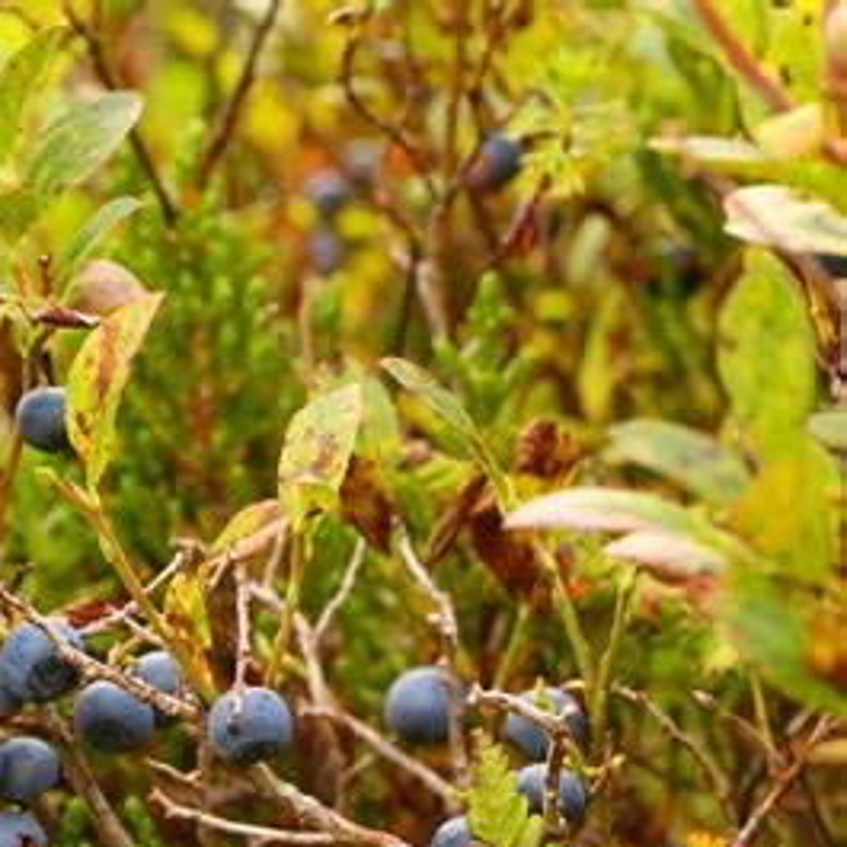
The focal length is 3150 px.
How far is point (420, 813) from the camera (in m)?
0.41
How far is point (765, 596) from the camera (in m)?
0.27
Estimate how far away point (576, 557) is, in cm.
38.5
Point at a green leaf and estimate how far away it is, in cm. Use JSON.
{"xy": [103, 381], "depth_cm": 31.8}
